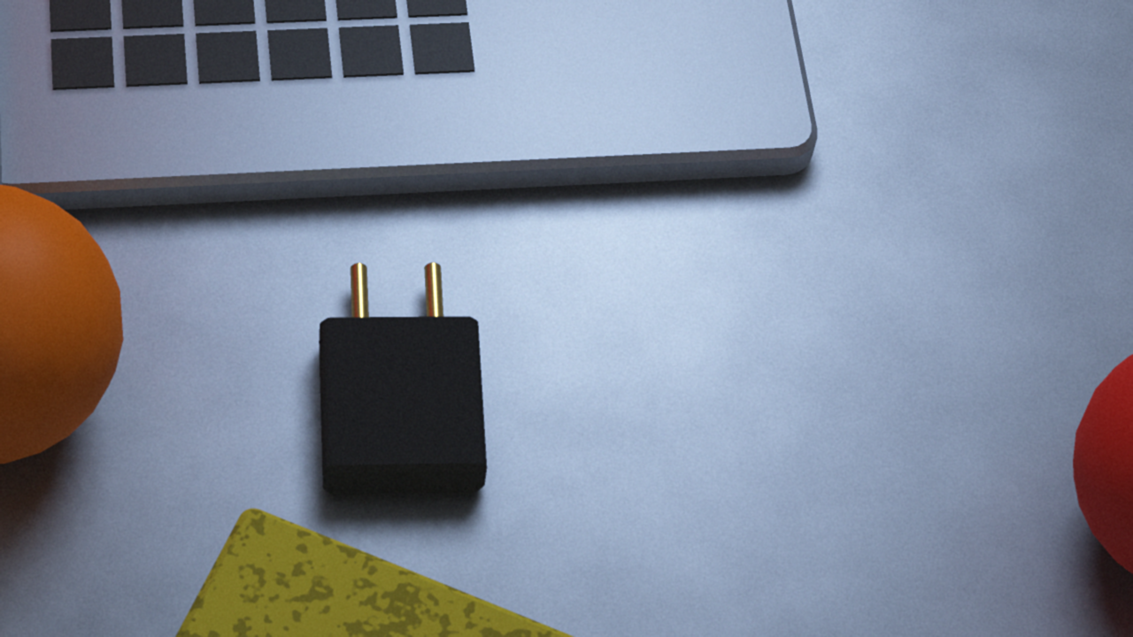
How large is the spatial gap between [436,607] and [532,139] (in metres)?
0.16

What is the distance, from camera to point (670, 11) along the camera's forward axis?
0.82 metres

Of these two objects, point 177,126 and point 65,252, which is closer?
point 65,252

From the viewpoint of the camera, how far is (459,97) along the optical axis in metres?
0.79

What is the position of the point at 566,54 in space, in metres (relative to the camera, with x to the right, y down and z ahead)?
(0.000, -0.071, 0.805)

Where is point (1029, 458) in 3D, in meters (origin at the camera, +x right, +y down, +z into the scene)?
(0.118, 0.036, 0.765)

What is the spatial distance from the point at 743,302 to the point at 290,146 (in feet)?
0.41

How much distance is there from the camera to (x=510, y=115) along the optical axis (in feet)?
2.60

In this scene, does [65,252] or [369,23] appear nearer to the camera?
[65,252]

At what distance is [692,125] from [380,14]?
89 mm

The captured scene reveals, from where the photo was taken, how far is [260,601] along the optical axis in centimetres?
68.0

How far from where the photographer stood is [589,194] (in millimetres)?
796

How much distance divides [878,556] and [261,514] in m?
0.16

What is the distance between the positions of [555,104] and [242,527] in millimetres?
165

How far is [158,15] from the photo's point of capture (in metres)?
0.80

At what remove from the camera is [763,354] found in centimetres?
77.4

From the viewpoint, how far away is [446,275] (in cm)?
77.8

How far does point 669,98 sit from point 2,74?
17.6 cm

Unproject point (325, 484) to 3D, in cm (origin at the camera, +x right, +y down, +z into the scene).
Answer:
(-5.9, 4.1, 73.7)

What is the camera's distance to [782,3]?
0.82 metres

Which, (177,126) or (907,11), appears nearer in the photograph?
(177,126)

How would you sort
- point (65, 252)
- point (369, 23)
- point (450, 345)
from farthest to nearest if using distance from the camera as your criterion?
1. point (369, 23)
2. point (450, 345)
3. point (65, 252)

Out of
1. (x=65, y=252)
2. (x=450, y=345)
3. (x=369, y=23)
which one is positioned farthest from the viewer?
(x=369, y=23)
